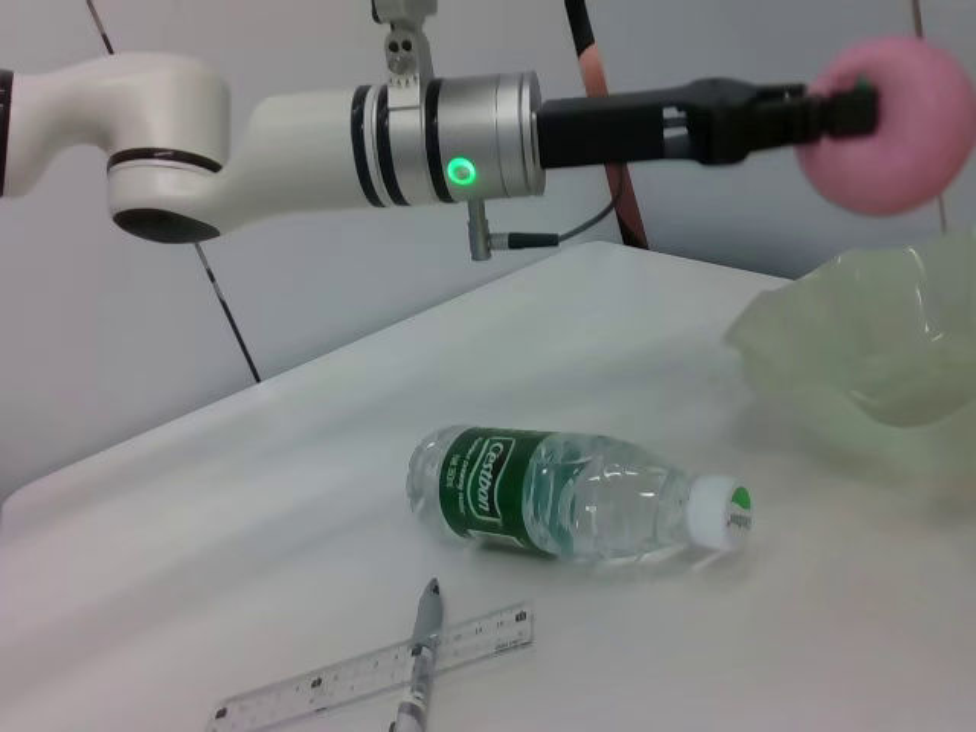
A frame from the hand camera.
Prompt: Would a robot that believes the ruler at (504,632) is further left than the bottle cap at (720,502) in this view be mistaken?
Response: No.

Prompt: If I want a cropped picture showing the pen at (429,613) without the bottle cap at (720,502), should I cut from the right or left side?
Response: Right.

